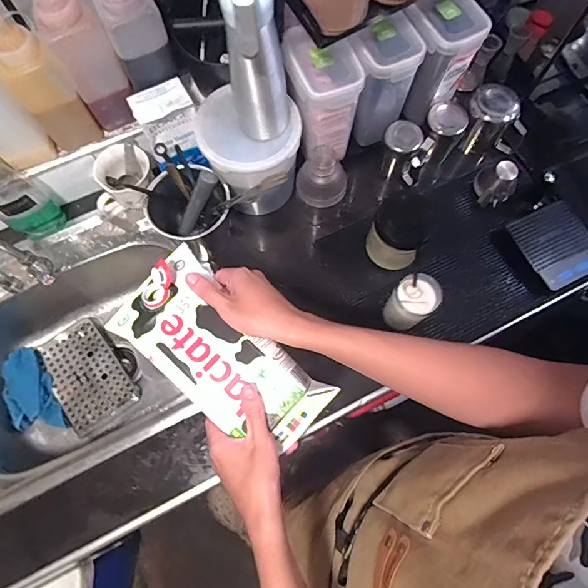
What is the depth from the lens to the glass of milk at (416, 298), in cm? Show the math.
Opposite edges: (385, 323), (436, 280)
True span across the view ≈ 11.1 cm
Span in the image = √((436 - 385)² + (323 - 280)²) = 67 px
Focal length ≈ 410 px
Depth = focal length · true span / span in the image = 410 · 11.1 / 67 = 67.9 cm
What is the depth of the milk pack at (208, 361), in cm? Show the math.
Opposite edges: (141, 283), (306, 429)
True span across the view ≈ 25.8 cm
Span in the image = √((306 - 141)² + (429 - 283)²) = 220 px
Depth = focal length · true span / span in the image = 410 · 25.8 / 220 = 48.1 cm
